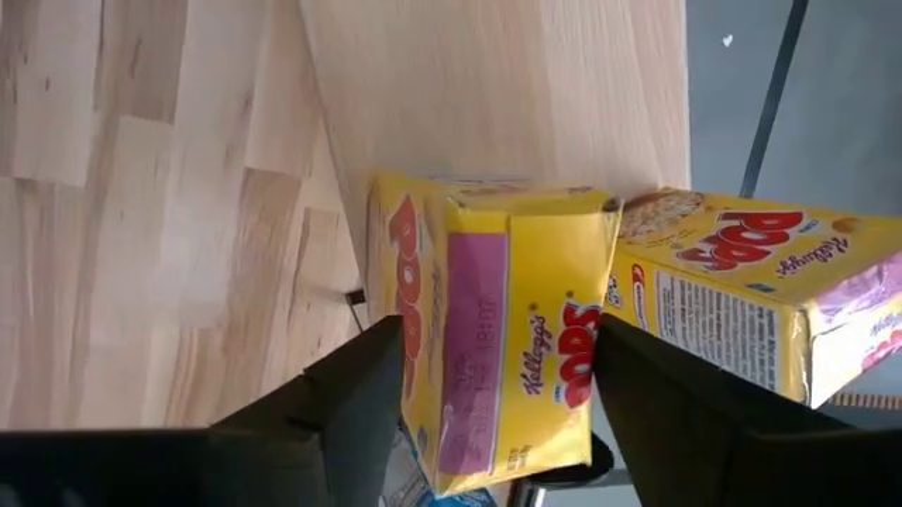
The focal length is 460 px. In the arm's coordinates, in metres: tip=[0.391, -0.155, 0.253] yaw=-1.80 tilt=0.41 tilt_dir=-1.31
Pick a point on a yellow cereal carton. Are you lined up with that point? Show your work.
Yellow cereal carton: pixel (489, 252)
Where the gripper would land: (504, 332)
Gap right in the image ≈ -0.008 m
Gap up in the image ≈ 0.022 m
Image right, in the arm's axes = (cos(yaw), sin(yaw)) = (cos(-1.80), sin(-1.80)) = (-0.227, -0.974)
Image up, in the arm's axes = (-sin(yaw), cos(yaw)) = (0.974, -0.227)
Move = gap right · image right + gap up · image up = -0.008 · (-0.227, -0.974) + 0.022 · (0.974, -0.227) = (0.023, 0.003) m
Goal = tip + move = (0.391, -0.155) + (0.023, 0.003) = (0.414, -0.152) m
Distance to move = √(0.023² + 0.003²) = 0.023 m
Lined up (within 0.02 m)? 0.023 ≥ 0.02, so no
